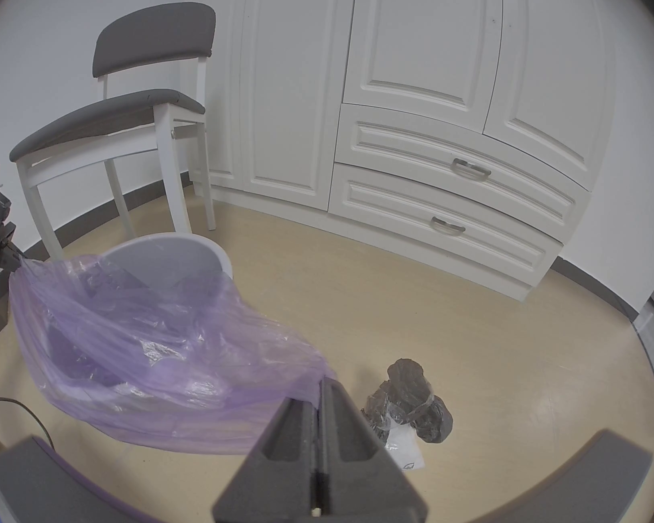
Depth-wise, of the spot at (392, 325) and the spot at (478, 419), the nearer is the spot at (478, 419).
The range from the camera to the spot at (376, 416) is 21.8 cm.
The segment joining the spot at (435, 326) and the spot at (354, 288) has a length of 23.4 cm.
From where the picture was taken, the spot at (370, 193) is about 64.8 cm away.
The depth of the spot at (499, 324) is 50.4 cm.
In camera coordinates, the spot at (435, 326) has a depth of 47.9 cm.
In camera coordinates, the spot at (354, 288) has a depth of 56.2 cm.
